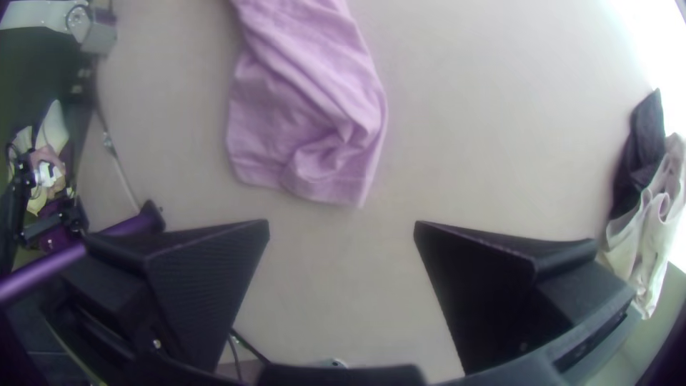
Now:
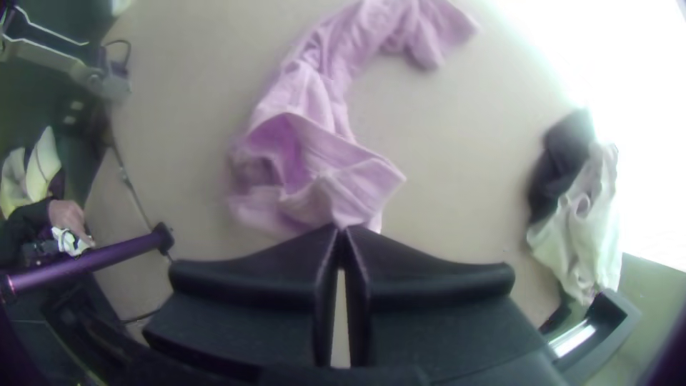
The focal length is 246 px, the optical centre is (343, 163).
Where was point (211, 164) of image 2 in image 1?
[208, 117]
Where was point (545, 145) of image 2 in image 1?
[631, 126]
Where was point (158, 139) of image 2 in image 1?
[143, 91]
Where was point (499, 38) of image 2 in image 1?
out of view
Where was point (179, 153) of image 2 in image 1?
[168, 106]
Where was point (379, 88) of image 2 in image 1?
[464, 14]
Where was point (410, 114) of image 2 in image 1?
[506, 55]
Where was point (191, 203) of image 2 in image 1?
[183, 174]
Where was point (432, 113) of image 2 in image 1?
[532, 59]
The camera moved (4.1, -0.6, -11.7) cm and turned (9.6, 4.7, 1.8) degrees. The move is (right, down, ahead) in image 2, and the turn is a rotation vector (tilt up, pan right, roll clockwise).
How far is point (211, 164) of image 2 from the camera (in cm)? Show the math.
In image 1: (208, 117)
Lens distortion: too large to triangulate
Depth ≈ 32.9 cm
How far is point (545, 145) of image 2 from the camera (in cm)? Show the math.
In image 1: (631, 126)
Lens distortion: too large to triangulate
Depth ≈ 29.7 cm
